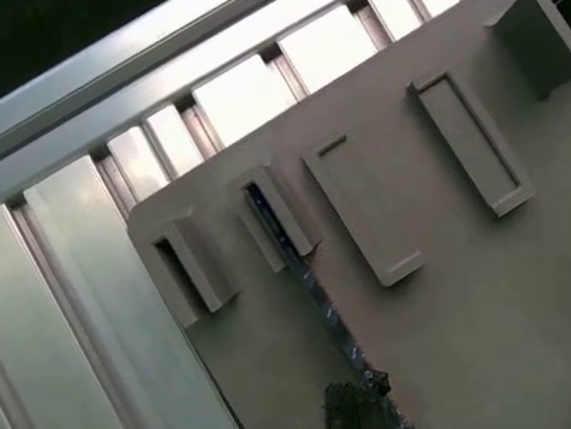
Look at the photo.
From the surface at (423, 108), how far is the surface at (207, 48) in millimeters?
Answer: It's about 89 millimeters.
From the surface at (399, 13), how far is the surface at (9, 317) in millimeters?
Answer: It's about 197 millimeters.
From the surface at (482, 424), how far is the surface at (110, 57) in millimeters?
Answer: It's about 202 millimeters.
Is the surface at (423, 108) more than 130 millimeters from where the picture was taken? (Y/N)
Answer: Y
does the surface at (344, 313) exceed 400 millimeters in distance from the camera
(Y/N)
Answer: N
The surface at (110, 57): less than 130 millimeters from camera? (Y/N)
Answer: N
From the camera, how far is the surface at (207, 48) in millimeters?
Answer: 222 millimeters, roughly.
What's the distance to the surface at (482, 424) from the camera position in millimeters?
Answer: Estimated at 210 millimeters.
